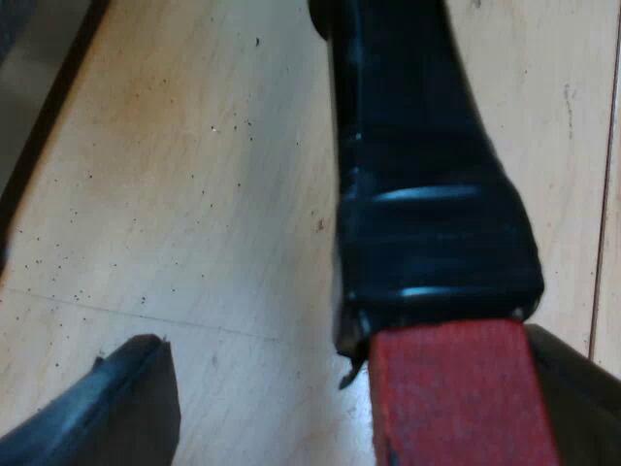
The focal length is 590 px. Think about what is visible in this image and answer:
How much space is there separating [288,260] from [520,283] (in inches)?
7.04

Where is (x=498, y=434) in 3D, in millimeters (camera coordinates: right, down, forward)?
(22, 23, 74)

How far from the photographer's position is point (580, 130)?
0.275m

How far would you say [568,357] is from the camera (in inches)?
3.97

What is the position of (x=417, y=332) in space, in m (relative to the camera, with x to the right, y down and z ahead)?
(0.013, 0.011, 0.078)

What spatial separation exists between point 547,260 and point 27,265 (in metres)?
0.221

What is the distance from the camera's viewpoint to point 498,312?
7.8 cm

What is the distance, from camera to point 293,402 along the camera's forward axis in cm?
23.1

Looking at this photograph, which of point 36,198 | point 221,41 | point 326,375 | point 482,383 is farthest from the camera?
point 221,41

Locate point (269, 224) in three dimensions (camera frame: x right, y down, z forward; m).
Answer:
(-0.021, -0.010, 0.258)

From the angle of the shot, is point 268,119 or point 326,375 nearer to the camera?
point 326,375

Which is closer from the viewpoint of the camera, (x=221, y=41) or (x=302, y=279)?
(x=302, y=279)

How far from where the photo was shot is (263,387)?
23.3 cm

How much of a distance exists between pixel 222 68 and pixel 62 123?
0.079 metres

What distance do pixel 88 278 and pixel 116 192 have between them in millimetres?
41

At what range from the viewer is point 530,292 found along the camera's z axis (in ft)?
0.254

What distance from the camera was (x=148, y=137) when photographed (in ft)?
0.899

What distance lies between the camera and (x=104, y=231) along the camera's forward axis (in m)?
0.257

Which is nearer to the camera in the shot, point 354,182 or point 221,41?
point 354,182

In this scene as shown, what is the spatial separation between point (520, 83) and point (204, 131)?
152 mm

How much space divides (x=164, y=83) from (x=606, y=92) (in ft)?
0.694

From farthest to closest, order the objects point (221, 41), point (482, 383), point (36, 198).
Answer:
point (221, 41)
point (36, 198)
point (482, 383)

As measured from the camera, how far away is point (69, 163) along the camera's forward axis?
0.269 meters
